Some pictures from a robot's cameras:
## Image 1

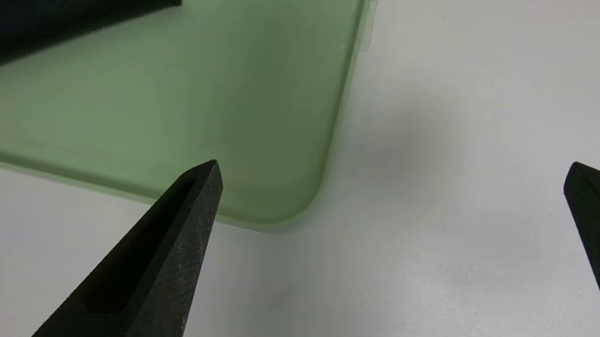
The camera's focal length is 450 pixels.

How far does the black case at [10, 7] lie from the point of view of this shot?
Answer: 248 mm.
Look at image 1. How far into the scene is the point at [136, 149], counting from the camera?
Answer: 274 mm.
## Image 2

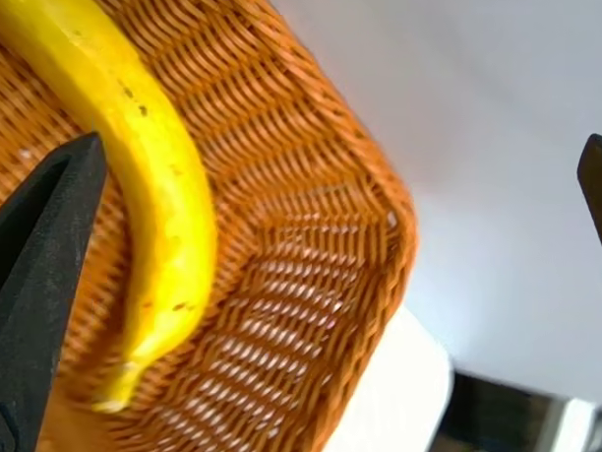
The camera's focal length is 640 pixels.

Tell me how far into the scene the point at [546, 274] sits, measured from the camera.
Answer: 345 mm.
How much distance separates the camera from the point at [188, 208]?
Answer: 271 mm.
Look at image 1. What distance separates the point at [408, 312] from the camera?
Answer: 242 mm.
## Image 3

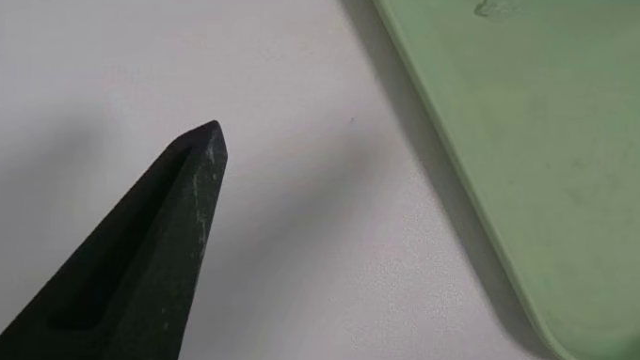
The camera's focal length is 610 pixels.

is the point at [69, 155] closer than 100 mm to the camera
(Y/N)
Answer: N.
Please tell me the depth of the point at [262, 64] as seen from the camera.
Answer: 189 mm.
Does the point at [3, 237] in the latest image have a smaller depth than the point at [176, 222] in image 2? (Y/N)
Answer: Y.
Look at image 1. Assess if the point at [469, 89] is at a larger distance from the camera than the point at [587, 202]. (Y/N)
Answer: Y.
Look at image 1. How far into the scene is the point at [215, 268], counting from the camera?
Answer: 261 mm.
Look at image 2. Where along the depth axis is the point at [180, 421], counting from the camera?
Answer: 299 mm.
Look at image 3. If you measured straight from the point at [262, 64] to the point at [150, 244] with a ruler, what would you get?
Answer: 109 mm.
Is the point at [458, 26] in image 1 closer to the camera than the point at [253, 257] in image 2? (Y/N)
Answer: Y.
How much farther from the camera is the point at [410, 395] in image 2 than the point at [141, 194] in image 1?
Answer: 203 mm.
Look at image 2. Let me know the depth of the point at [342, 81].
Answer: 275 mm.
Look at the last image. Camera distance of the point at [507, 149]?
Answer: 195 mm.
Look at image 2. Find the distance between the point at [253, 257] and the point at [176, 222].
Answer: 78 mm.
